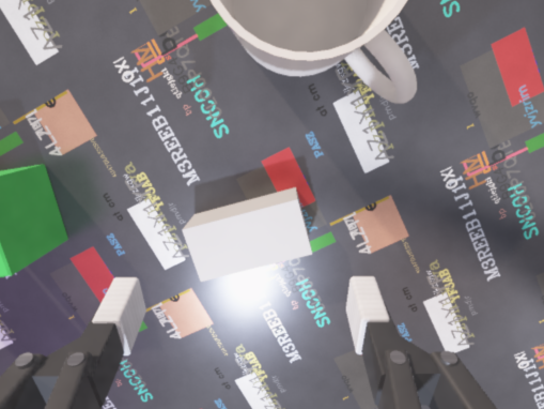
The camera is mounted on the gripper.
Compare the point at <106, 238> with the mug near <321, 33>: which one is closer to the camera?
The mug near <321, 33>

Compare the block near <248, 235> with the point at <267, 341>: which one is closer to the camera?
The block near <248, 235>

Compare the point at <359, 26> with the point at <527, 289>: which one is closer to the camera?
The point at <359, 26>

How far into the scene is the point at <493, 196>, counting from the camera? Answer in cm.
26.0 centimetres

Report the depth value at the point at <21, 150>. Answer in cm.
26.2 centimetres

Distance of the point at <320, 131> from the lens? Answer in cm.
25.2 centimetres

